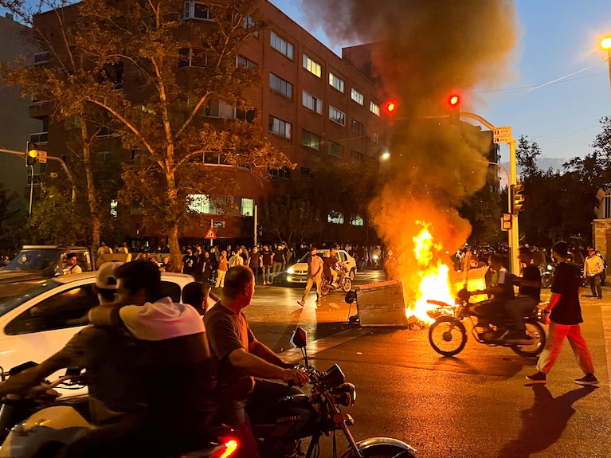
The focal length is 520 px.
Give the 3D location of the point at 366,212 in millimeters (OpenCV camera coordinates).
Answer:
(4338, -1198, 37572)

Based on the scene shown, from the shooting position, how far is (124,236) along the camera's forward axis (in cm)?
3012

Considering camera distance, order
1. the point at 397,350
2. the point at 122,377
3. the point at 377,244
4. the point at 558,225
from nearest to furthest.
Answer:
1. the point at 122,377
2. the point at 397,350
3. the point at 558,225
4. the point at 377,244

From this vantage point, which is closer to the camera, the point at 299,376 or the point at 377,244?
the point at 299,376

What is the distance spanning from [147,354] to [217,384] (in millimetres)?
660

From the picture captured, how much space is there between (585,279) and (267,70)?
23910mm

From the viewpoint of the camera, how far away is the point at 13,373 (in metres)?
3.01

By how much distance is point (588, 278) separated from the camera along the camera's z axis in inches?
684

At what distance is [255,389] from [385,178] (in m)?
17.4

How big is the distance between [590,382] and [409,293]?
26.6ft

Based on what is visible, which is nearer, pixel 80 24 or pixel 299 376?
pixel 299 376

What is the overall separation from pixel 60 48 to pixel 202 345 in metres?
29.4

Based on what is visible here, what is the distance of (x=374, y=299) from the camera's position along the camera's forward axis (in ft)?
36.8

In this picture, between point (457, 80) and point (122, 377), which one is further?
point (457, 80)

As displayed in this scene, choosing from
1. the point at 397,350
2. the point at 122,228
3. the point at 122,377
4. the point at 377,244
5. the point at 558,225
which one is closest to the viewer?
the point at 122,377

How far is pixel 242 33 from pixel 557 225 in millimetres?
25125

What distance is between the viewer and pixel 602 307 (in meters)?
14.8

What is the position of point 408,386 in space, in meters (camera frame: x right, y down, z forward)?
(1.29, 1.99, 6.61)

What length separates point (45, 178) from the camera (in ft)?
87.6

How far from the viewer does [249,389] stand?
2947mm

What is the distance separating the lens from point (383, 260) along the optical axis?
2921cm

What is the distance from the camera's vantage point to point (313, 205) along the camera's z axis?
35001 mm

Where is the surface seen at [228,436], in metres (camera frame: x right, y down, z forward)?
(-0.37, 1.00, 2.53)
